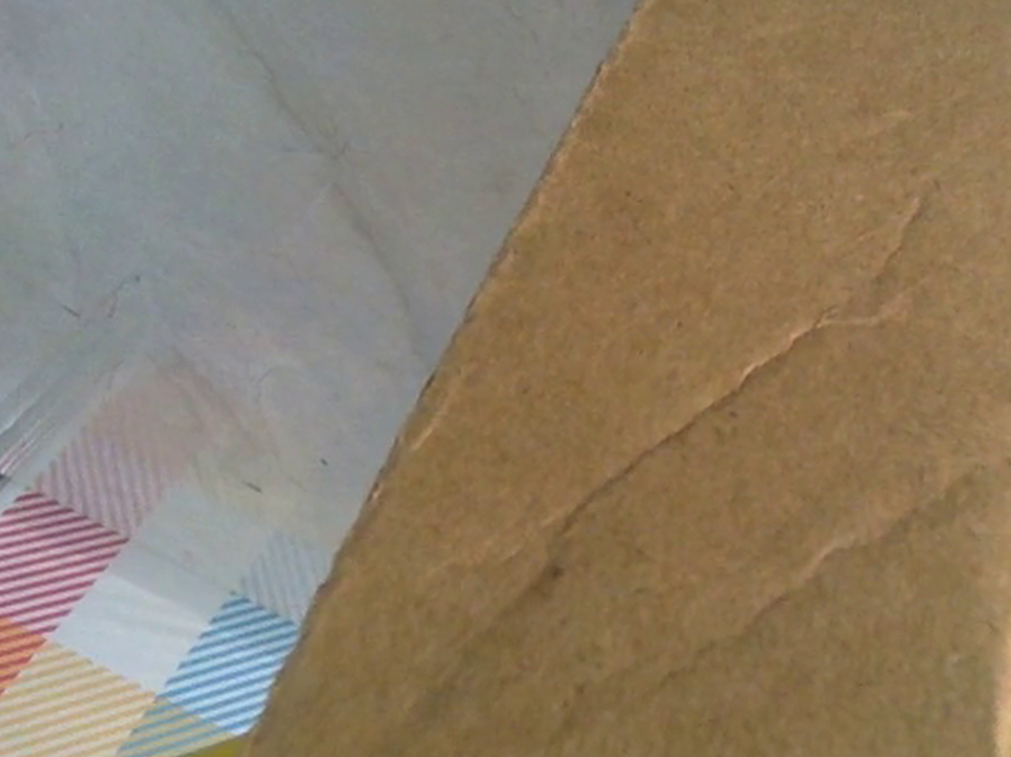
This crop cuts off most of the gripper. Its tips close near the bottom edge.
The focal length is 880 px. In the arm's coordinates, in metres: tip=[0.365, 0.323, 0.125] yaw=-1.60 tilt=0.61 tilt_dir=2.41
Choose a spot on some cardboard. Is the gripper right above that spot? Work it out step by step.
Cardboard: pixel (653, 660)
Spot straight below the gripper: (889, 152)
Gap right in the image ≈ 0.004 m
Gap up in the image ≈ 0.038 m, ignoring height (the point only appears below the landing spot because of the viewpoint)
Image right, in the arm's axes = (cos(yaw), sin(yaw)) = (cos(-1.60), sin(-1.60)) = (-0.029, -1.000)
Image up, in the arm's axes = (-sin(yaw), cos(yaw)) = (1.000, -0.029)
Move = gap right × image right + gap up × image up = 0.004 × (-0.029, -1.000) + 0.038 × (1.000, -0.029) = (0.038, -0.005) m
New position = tip + move = (0.365, 0.323) + (0.038, -0.005) = (0.403, 0.318) m
Distance to move = √(0.038² + (-0.005)²) = 0.038 m
Lined up (within 0.02 m)? 0.038 ≥ 0.02, so no
